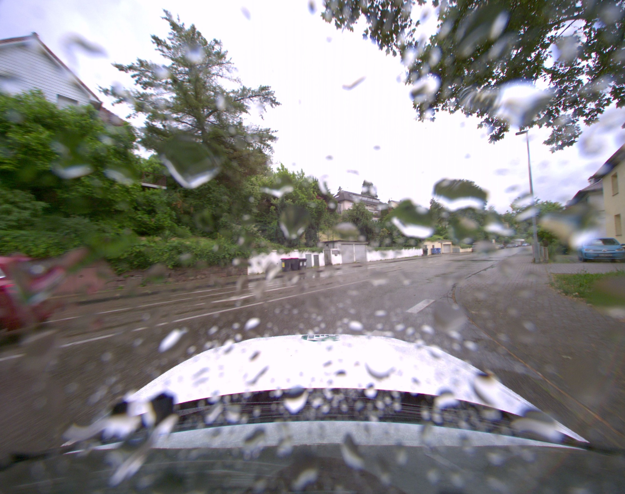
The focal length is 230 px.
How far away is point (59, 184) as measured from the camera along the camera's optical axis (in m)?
11.4

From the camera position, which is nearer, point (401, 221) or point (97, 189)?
point (97, 189)

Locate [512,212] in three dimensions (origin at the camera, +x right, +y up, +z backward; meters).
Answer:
(23.80, 3.94, -28.40)

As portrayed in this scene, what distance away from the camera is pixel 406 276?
1112 cm

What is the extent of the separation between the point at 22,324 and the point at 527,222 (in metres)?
41.9

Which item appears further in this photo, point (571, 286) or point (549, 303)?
point (571, 286)

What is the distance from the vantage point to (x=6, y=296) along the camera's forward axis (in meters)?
4.06

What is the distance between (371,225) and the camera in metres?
29.7

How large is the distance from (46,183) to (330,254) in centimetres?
1985

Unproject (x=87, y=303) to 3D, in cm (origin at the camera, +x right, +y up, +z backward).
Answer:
(-864, -217, -882)

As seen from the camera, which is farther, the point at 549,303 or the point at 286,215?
the point at 286,215

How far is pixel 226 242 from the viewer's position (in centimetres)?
1700

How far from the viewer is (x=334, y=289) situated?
27.3 feet

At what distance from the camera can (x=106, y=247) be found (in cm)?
1059

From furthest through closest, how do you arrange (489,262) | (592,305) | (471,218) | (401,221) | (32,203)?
(471,218) > (401,221) > (489,262) > (32,203) > (592,305)

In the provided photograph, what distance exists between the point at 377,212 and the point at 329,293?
7089cm

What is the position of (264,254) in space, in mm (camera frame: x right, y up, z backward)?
(-3942, -647, -17618)

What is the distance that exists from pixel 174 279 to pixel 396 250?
29394 mm

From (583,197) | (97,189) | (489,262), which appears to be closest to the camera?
(97,189)

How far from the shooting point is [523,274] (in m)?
9.80

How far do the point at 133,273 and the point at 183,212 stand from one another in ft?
23.4

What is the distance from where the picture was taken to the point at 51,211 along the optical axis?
39.1ft

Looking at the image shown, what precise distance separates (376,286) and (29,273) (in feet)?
29.0
